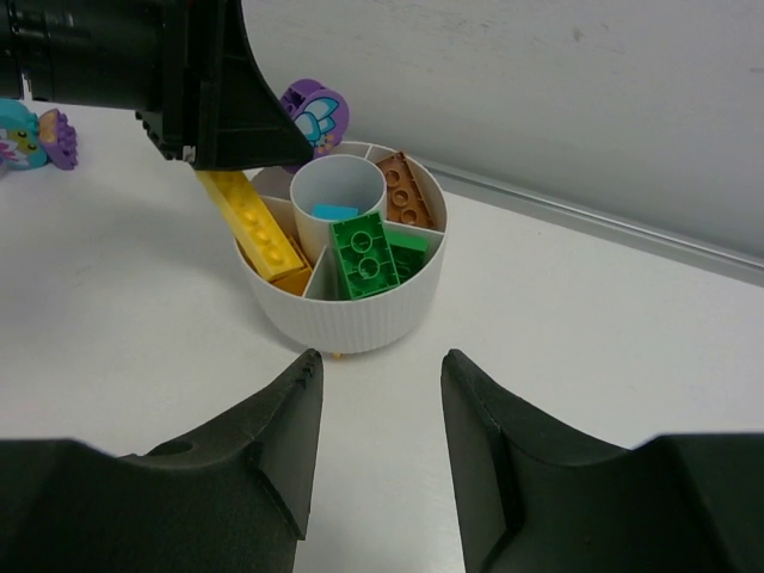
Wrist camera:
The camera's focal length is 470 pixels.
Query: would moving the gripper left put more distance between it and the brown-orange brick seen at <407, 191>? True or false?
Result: true
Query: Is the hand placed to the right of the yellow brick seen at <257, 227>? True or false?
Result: true
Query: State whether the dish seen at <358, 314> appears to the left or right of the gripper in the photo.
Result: left
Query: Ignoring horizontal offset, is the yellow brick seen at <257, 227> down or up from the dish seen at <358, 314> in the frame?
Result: up
